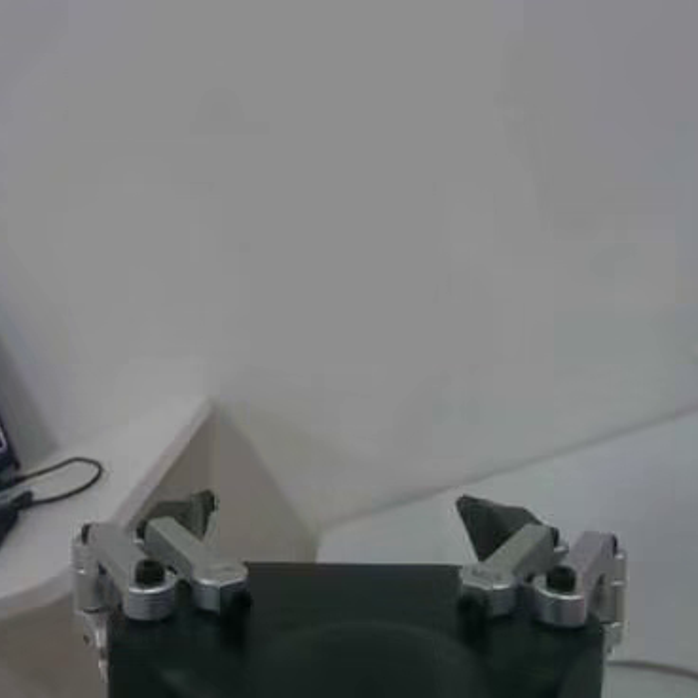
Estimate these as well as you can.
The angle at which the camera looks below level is 15°.
